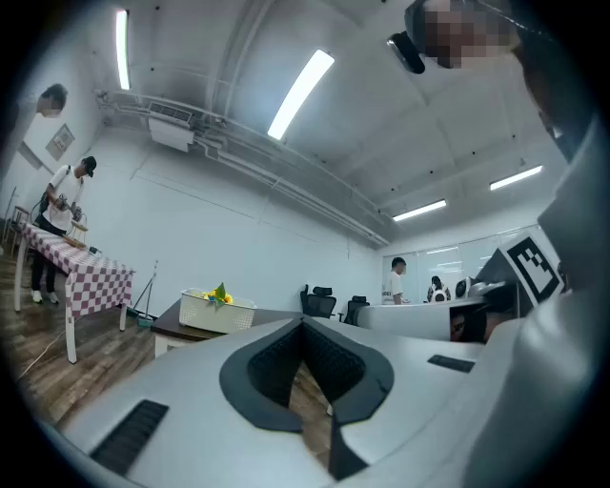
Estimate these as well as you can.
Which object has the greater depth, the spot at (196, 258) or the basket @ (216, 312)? the spot at (196, 258)
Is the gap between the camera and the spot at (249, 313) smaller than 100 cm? yes
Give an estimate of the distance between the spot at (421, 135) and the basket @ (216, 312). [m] roughly 3.563 m
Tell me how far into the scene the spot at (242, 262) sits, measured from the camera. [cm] roughly 227.2 cm
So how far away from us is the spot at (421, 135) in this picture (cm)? roughly 177.9 cm
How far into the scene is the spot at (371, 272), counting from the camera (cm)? roughly 400.0 cm
